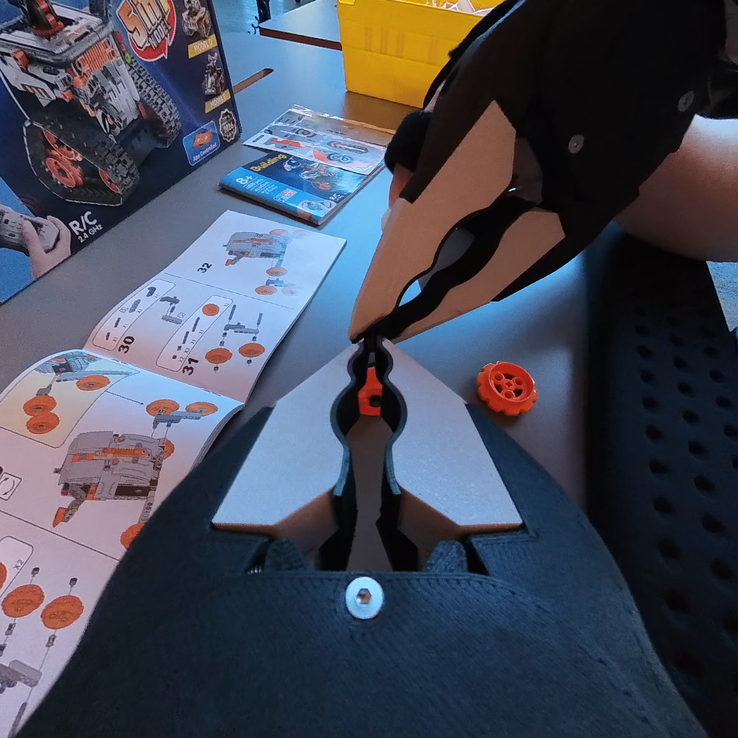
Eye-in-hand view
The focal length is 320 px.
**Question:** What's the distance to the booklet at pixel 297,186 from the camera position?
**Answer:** About 14 inches

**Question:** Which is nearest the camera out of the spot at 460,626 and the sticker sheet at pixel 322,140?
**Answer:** The spot at 460,626

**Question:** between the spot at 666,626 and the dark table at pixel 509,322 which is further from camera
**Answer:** The dark table at pixel 509,322

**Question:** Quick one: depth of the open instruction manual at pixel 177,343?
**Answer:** About 9 inches

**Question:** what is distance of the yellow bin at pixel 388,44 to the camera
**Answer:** About 17 inches

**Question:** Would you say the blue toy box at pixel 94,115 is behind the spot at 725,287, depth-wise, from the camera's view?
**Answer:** No

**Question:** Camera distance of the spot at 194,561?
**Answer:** About 2 inches

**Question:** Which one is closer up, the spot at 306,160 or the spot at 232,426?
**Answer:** The spot at 232,426

